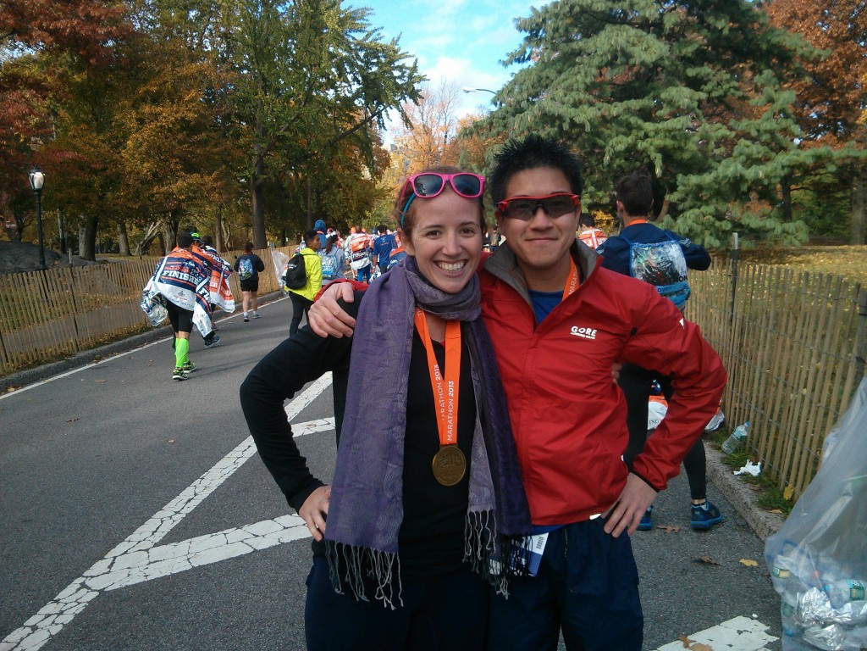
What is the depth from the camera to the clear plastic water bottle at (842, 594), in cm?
252.3
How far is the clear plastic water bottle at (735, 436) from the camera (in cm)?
488.3
